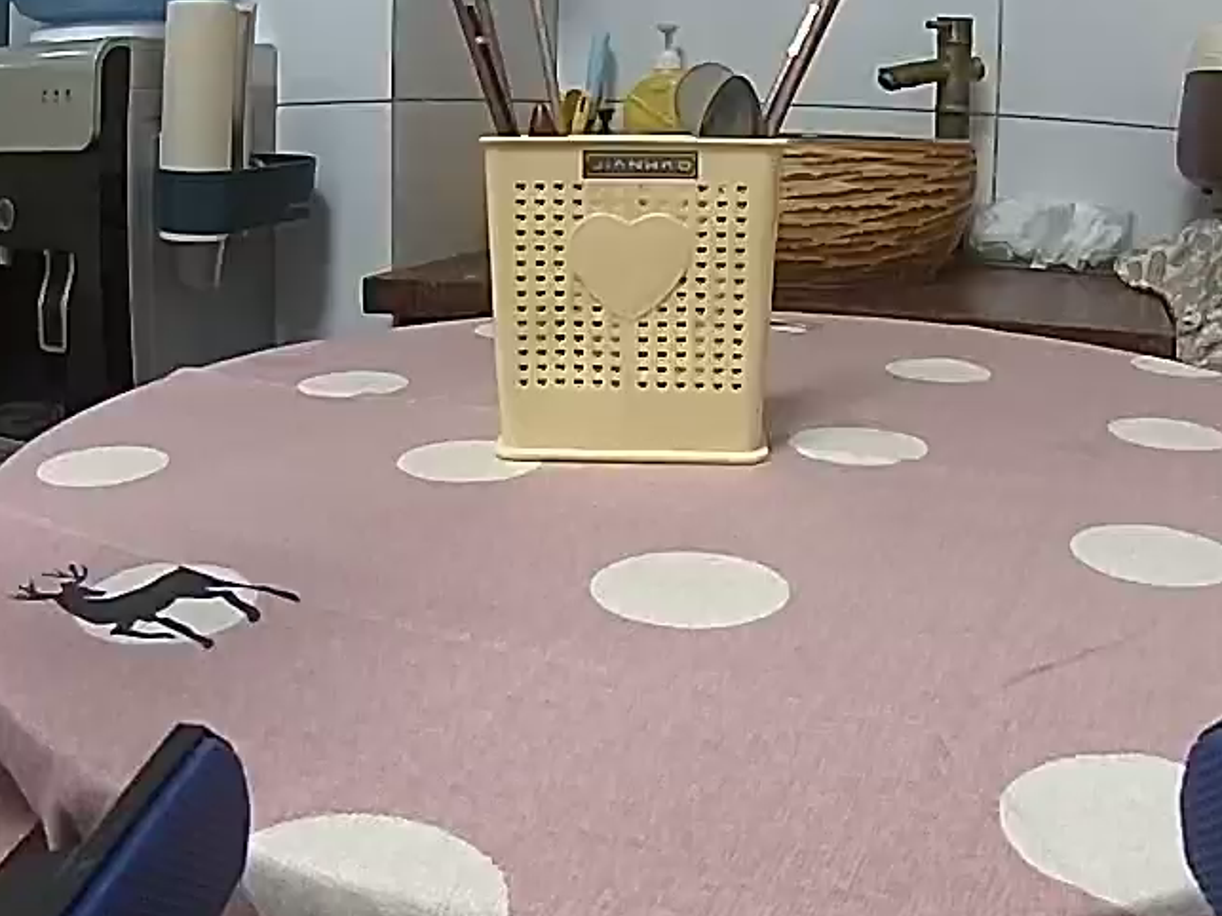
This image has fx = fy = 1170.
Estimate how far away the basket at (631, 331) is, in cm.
54.3
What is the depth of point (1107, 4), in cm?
130.6
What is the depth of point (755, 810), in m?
0.273
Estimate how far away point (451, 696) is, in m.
0.325
